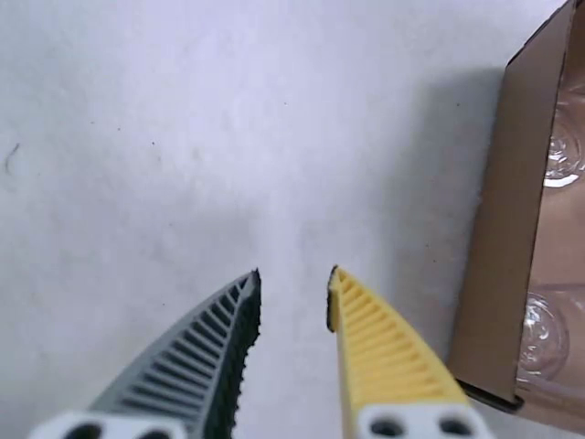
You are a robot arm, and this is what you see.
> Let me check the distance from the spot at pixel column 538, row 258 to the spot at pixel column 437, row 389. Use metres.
Around 0.121m, point to point.
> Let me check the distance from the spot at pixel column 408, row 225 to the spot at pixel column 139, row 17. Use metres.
Around 0.157m, point to point.
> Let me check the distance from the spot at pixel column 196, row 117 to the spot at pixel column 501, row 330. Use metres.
Around 0.147m, point to point.
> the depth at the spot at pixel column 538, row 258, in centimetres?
About 17.5cm.
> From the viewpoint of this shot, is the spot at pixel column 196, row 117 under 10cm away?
nope
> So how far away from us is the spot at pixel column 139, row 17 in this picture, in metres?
I'd estimate 0.194m.
